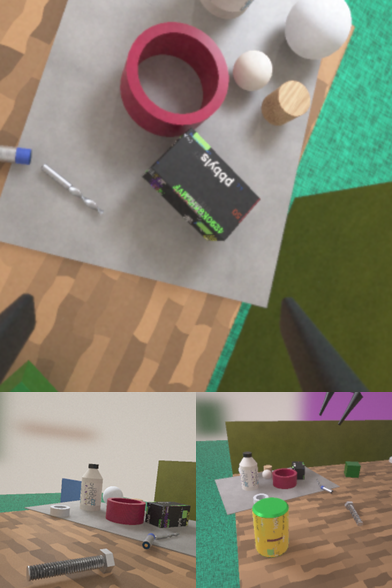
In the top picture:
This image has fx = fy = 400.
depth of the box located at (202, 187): 36 cm
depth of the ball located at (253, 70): 40 cm
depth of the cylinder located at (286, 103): 41 cm
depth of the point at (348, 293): 81 cm
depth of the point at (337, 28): 40 cm
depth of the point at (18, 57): 37 cm
